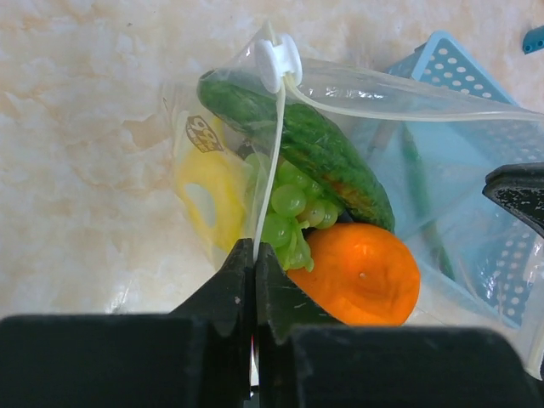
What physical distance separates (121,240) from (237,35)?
0.750 feet

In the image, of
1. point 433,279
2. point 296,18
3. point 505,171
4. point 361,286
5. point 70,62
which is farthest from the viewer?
point 433,279

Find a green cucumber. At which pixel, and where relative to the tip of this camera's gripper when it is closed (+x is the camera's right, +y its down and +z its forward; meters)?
[316,149], offset (0.029, -0.046, 0.031)

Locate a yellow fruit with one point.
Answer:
[210, 191]

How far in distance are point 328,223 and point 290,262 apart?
34 mm

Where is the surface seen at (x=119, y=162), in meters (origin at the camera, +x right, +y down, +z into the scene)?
(-0.136, -0.037, 0.320)

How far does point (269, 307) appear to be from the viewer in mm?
82

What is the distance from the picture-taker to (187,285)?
13.59 inches

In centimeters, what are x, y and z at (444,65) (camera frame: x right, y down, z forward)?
(18.1, -14.5, 39.3)

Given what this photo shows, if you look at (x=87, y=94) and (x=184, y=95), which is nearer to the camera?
(x=87, y=94)

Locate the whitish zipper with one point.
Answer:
(279, 65)

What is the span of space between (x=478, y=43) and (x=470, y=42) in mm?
16

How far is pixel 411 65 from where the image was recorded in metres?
0.356

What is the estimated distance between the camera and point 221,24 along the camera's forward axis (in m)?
0.358

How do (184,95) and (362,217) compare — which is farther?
(184,95)

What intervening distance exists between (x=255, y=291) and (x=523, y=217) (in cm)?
14.3

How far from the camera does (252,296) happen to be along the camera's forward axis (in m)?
0.097

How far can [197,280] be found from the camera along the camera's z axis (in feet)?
1.144

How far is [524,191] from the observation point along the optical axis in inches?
6.43

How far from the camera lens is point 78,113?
0.306m
